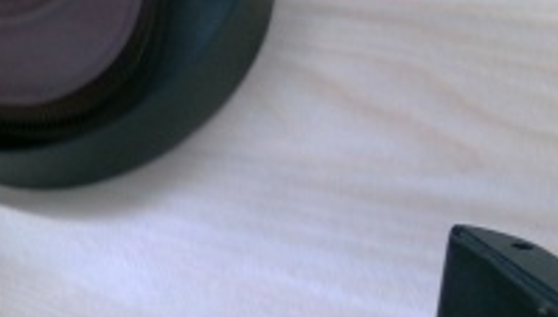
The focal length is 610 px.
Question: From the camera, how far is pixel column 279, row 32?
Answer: 21.6 centimeters

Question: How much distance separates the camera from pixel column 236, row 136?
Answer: 20.0 centimeters

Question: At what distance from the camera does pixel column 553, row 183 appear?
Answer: 18.3 centimeters

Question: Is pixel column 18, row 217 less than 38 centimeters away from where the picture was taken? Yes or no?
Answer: yes

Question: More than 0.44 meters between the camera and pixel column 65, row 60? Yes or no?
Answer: no

